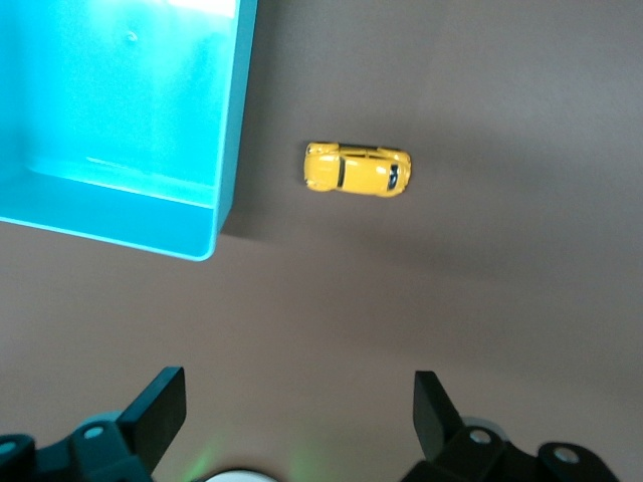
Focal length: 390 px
**Is point (43, 340) less than 40 inches out from the lens?
a. Yes b. No**
a.

**Is point (7, 209) less than 6 inches out from the lens?
a. Yes b. No**
b.

**Is the car @ (359, 169) less than 23 inches out from the lens?
a. Yes b. No**
a.

**Is point (239, 128) less than 8 inches out from the lens?
a. Yes b. No**
b.

**Is point (125, 417) less than 1.9 inches out from the lens?
a. Yes b. No**
b.

**Is point (450, 143) less than 8.9 inches out from the lens?
a. No b. Yes**
a.

**Is it more than 8 inches from the camera to point (128, 55)?
a. No b. Yes**
b.

